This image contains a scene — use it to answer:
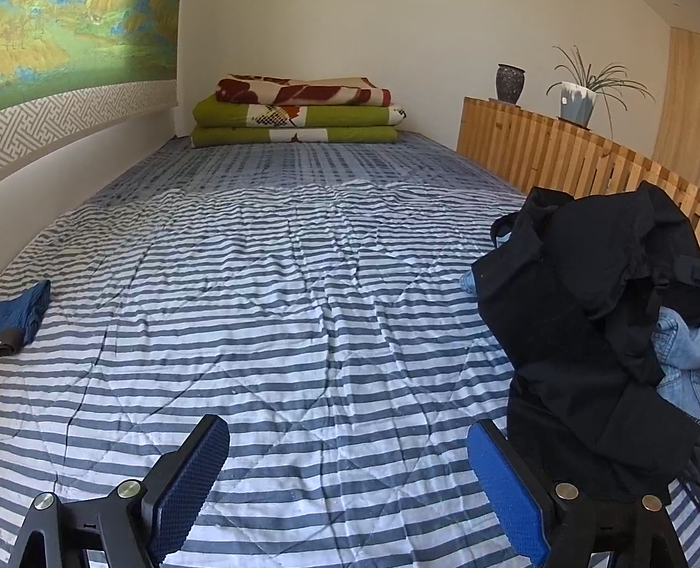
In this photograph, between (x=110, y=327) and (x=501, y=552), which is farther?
(x=110, y=327)

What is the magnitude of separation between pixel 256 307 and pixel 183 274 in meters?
0.150

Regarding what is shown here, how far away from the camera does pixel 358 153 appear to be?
1176mm

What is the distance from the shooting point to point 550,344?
27.0cm

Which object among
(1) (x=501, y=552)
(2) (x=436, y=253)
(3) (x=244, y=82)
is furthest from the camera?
(3) (x=244, y=82)

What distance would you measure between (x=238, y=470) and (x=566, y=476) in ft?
0.926

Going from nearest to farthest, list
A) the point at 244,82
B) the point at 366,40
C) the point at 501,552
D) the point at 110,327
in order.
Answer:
the point at 501,552, the point at 110,327, the point at 244,82, the point at 366,40

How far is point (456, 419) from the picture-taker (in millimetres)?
280

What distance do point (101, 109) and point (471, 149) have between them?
1.436m

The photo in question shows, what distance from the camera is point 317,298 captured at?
416mm

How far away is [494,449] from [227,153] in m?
1.299

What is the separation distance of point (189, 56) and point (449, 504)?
201.2 cm

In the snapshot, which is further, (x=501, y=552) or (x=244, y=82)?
(x=244, y=82)

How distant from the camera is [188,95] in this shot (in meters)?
1.471

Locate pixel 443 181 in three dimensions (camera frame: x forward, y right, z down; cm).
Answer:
(96.4, 27.7, -31.3)

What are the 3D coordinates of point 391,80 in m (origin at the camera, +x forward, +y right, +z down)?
(1.615, 0.226, -1.120)

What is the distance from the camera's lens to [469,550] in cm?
17.6

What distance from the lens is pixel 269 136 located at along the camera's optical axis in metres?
1.299

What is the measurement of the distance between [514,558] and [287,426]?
0.219m

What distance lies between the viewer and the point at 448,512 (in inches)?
8.00

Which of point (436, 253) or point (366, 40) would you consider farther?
point (366, 40)

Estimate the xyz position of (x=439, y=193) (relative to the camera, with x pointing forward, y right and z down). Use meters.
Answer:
(0.808, 0.222, -0.229)

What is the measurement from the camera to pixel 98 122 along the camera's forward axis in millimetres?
773
